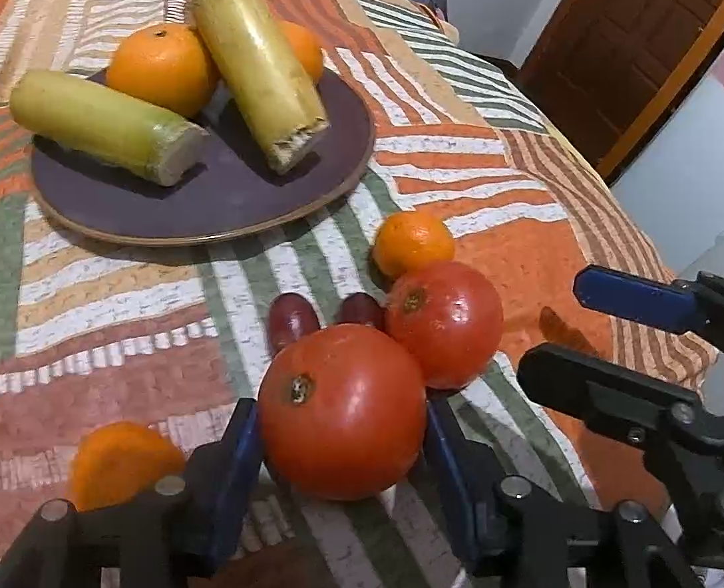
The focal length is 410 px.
### How far does the spot at [401, 361] sit from the red tomato near [345, 421]? I need it in centimeters.
2.5

### Find a small orange. Give the pixel, then the depth in centimeters.
[412, 243], 16.1 cm

